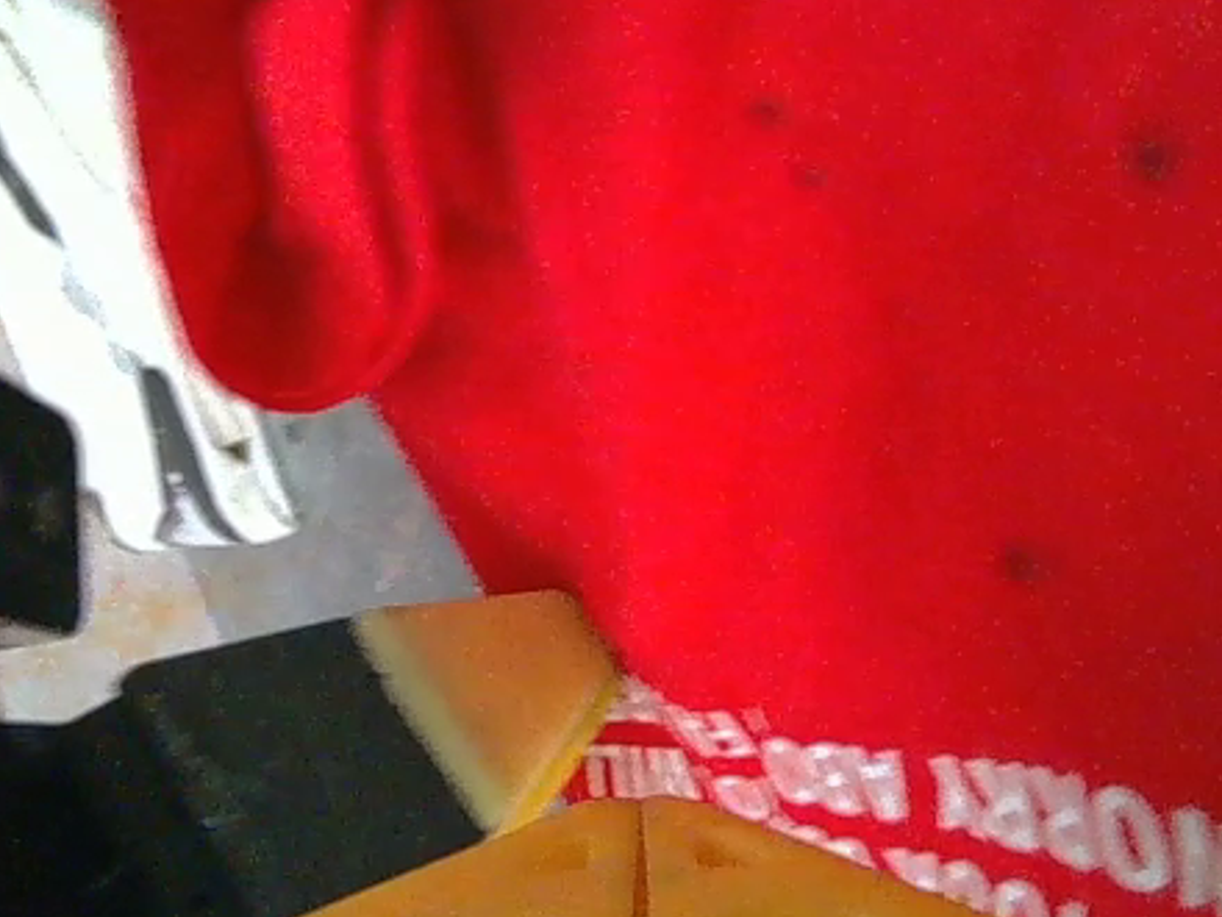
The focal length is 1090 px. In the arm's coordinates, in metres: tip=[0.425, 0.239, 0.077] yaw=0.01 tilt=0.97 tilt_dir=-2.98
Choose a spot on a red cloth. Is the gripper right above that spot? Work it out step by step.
Red cloth: pixel (1020, 579)
Going straight down, the gripper lands at: (936, 671)
Error right in the image ≈ 0.006 m
Error up in the image ≈ 0.015 m
Image right, in the arm's axes = (cos(yaw), sin(yaw)) = (cos(0.01), sin(0.01)) = (1.000, 0.010)
Image up, in the arm's axes = (-sin(yaw), cos(yaw)) = (-0.010, 1.000)
Move = error right × image right + error up × image up = 0.006 × (1.000, 0.010) + 0.015 × (-0.010, 1.000) = (0.006, 0.015) m
Target = tip + move = (0.425, 0.239) + (0.006, 0.015) = (0.431, 0.254) m
Distance to move = √(0.006² + 0.015²) = 0.016 m
Lined up (within 0.02 m)? 0.016 < 0.02, so yes
